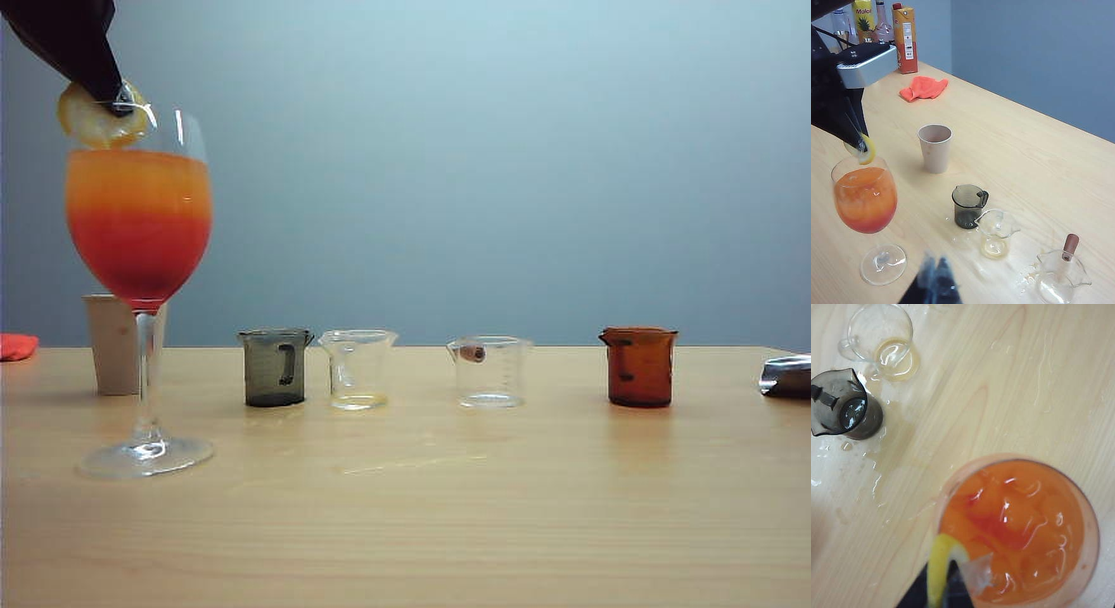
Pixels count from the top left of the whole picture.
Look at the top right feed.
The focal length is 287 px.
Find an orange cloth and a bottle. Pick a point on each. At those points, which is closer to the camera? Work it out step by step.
Orange cloth: at (924, 88), depth ~ 98.7 cm
Bottle: at (863, 19), depth ~ 111.5 cm
Compare the depths: 98.7 < 111.5
Closer: orange cloth
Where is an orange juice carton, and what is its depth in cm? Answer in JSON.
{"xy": [905, 38], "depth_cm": 107.4}
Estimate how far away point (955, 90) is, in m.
1.036
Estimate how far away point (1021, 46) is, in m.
1.823
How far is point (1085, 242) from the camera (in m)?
0.515
